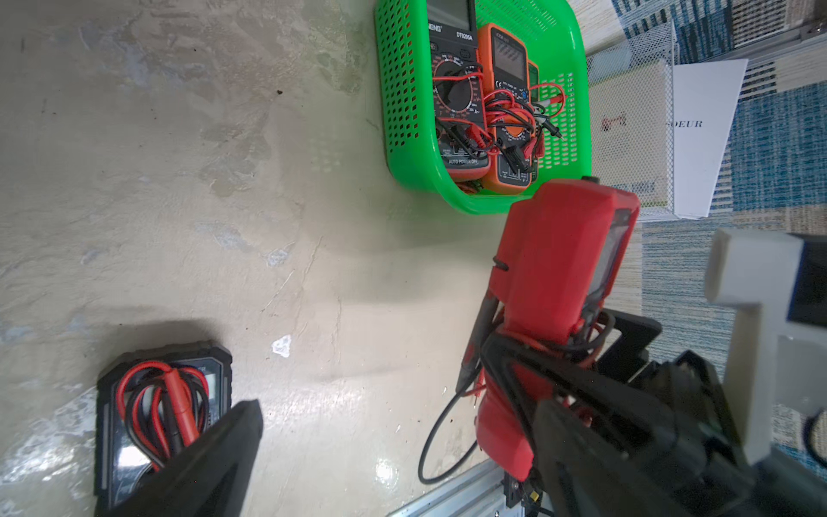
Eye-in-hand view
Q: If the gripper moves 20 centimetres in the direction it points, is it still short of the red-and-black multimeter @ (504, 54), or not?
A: yes
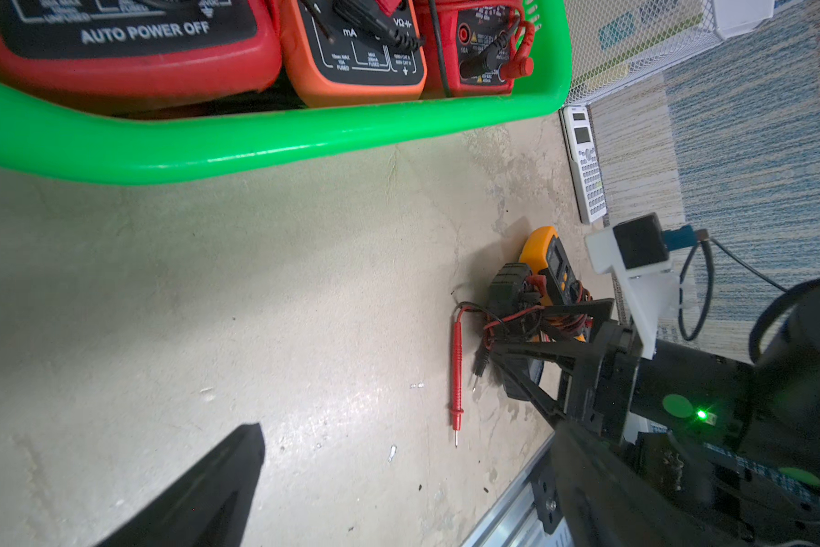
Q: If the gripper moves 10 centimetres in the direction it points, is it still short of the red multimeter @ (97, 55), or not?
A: no
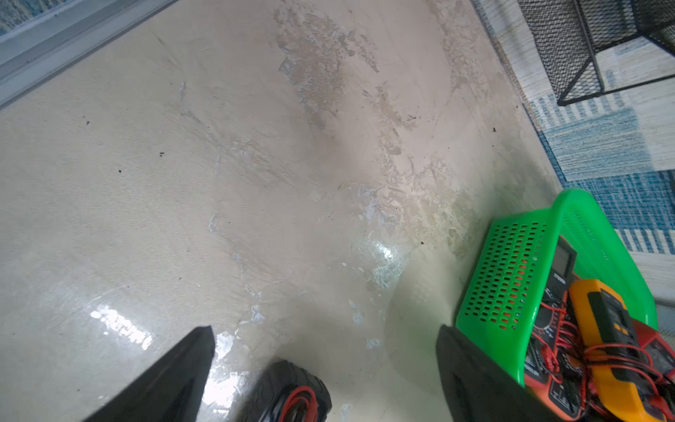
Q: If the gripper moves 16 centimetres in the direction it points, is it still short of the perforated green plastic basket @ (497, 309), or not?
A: no
